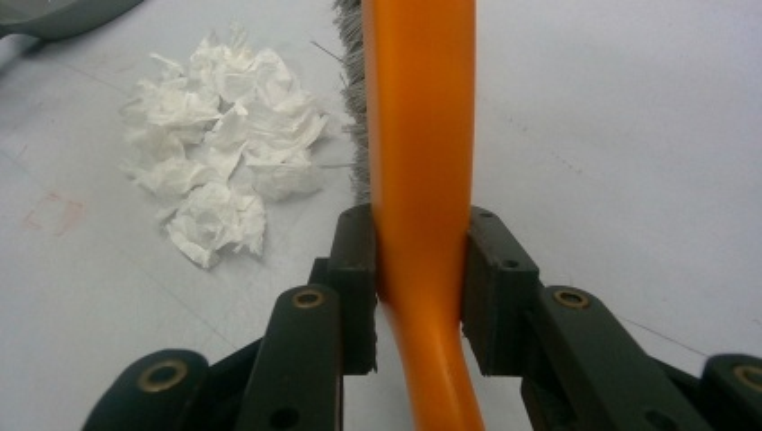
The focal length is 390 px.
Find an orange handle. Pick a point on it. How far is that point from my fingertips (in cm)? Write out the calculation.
Where the fingertips would meet: at (411, 237), depth ≈ 11.2 cm
Orange handle: at (419, 31), depth ≈ 7.9 cm
Ahead = object depth - fingertip depth = 7.9 - 11.2 = -3.3 cm
Right of the fingertips ≈ -0.1 cm
Down from the fingertips ≈ -4.4 cm
Straight-line distance = sqrt(ahead^2 + right^2 + down^2) = sqrt((-3.3)^2 + (-0.1)^2 + (-4.4)^2) = 5.5 cm
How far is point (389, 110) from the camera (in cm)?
8.3
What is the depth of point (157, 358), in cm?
6.0
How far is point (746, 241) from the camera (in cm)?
14.5
